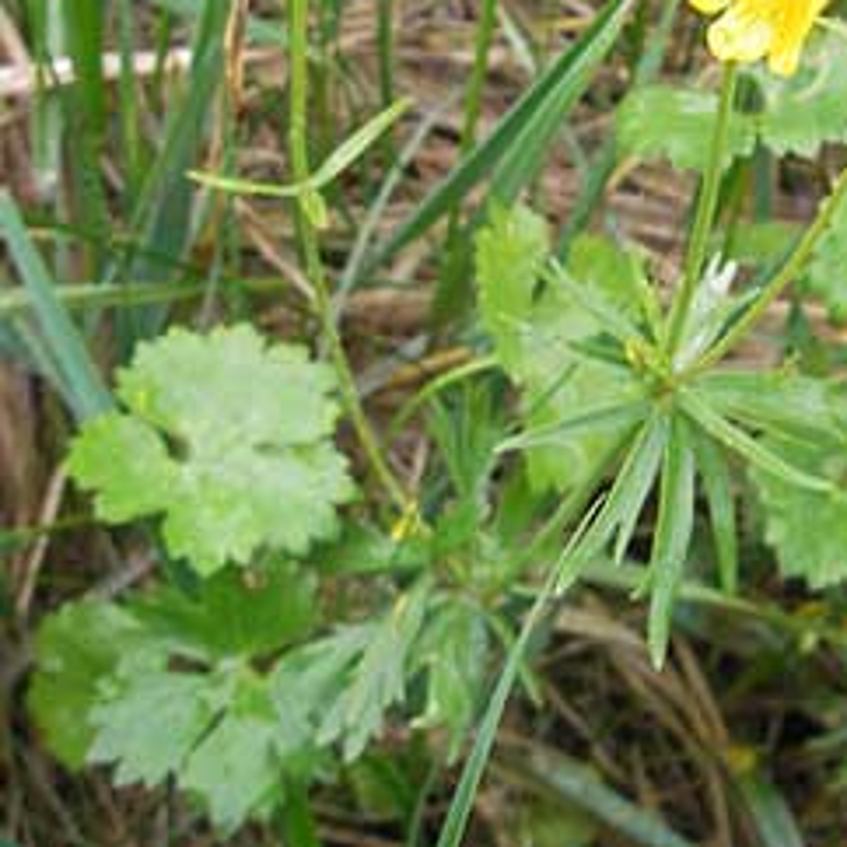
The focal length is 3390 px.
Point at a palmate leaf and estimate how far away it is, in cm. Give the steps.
Pixel: (180, 687)
Endpoints: (33, 684), (309, 733)
Size in the image = sqrt((309 - 33)**2 + (733 - 684)**2) = 280 px
Real size ~ 3.4 cm
Depth = focal length * real size / size in the image = 3390 * 3.4 / 280 = 41.2 cm
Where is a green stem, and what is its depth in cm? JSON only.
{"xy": [302, 19], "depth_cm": 34.2}
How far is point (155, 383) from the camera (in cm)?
41.3
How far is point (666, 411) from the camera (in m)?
0.347
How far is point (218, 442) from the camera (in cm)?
41.4
